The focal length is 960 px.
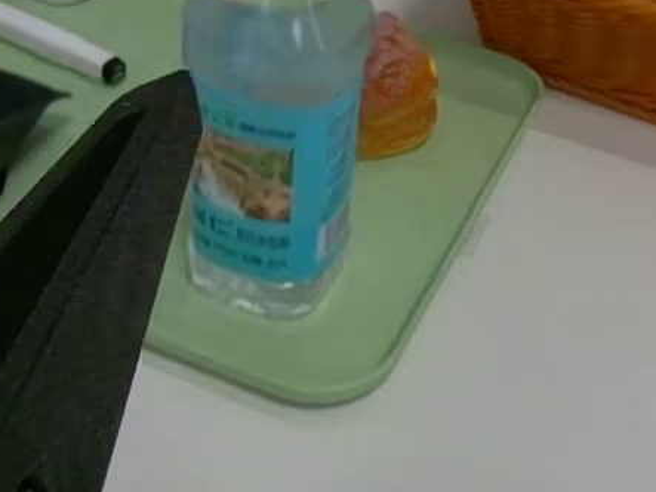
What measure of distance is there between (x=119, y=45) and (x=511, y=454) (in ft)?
1.032

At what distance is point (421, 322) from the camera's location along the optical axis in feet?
1.328

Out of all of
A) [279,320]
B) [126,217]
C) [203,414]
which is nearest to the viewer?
[126,217]

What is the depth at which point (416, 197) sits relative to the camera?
0.460 meters

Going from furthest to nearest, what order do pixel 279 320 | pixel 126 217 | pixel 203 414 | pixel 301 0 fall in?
pixel 279 320, pixel 203 414, pixel 301 0, pixel 126 217

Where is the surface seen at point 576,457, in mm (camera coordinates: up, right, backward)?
(-79, 94, -359)

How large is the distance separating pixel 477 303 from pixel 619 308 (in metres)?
0.064

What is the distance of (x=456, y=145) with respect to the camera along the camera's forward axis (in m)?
0.491

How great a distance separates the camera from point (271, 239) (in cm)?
36.4

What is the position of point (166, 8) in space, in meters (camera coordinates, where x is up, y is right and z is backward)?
(0.139, -0.092, -0.569)

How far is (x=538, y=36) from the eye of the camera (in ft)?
1.677

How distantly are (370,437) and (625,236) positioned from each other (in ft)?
0.554

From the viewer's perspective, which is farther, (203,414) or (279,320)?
(279,320)

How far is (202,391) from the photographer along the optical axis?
1.234ft

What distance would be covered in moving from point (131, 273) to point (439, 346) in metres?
0.306

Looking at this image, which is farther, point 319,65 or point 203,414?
point 203,414

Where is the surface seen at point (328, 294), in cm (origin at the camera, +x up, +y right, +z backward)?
(-2.0, 0.2, -41.3)

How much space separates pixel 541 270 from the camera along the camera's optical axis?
431 millimetres

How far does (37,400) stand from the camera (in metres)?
0.082

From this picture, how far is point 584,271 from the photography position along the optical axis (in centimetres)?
43.1

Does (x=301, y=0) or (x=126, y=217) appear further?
(x=301, y=0)

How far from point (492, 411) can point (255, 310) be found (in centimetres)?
10.2

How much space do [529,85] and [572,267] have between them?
0.136 m
